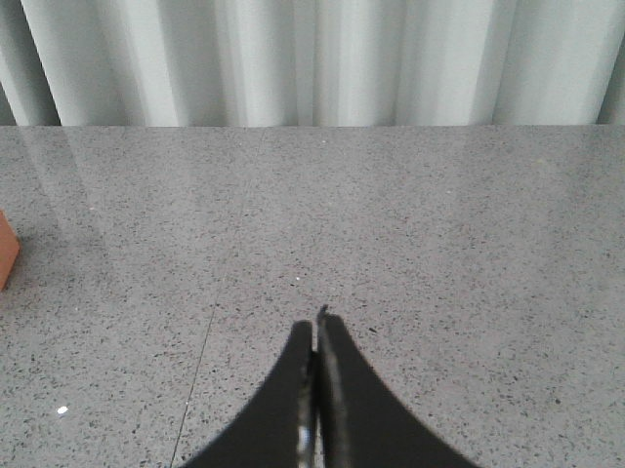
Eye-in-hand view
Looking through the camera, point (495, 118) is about 68.5cm away.
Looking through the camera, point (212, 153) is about 59.8cm away.
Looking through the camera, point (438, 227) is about 46.4cm away.
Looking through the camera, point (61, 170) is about 56.7cm away.
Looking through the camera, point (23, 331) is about 36.5cm away.
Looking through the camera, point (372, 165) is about 56.6cm away.
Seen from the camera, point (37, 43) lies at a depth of 60.8cm.
